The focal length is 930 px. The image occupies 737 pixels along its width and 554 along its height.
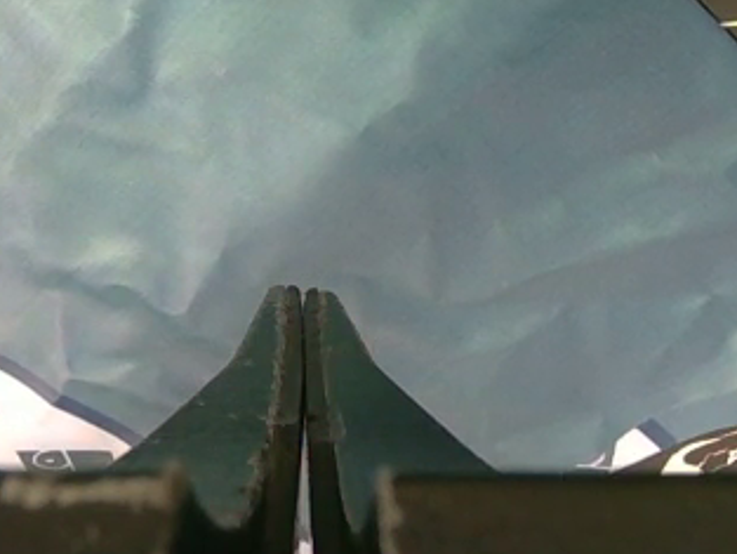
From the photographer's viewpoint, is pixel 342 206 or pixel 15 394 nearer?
pixel 342 206

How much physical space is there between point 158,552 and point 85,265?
21.5cm

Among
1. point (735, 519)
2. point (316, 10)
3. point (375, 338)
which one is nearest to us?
point (735, 519)

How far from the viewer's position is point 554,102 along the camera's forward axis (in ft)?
0.679

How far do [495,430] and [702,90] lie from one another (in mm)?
122

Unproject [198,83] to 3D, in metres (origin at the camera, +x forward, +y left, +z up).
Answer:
(0.203, 0.038, 0.044)

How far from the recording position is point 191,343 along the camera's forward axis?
26.0 centimetres

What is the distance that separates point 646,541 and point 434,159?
187 millimetres

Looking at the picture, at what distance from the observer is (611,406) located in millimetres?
275

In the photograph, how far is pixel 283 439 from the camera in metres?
0.090

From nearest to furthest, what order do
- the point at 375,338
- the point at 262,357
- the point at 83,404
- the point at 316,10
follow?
the point at 262,357, the point at 316,10, the point at 375,338, the point at 83,404

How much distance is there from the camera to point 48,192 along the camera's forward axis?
22.5 centimetres

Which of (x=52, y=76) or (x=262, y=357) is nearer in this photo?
(x=262, y=357)

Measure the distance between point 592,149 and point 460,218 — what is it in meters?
0.036

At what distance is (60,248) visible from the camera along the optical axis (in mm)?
237

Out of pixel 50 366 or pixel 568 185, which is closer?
pixel 568 185

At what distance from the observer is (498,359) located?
0.263 metres

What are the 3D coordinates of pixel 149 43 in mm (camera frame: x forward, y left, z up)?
(197, 48, 51)

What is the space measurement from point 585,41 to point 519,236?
55 millimetres

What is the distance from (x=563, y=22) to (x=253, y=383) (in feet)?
0.407

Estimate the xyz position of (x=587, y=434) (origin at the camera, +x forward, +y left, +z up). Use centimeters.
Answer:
(28.5, -6.5, -4.6)

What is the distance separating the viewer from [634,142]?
21.4 centimetres

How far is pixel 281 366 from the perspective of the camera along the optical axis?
0.109 metres
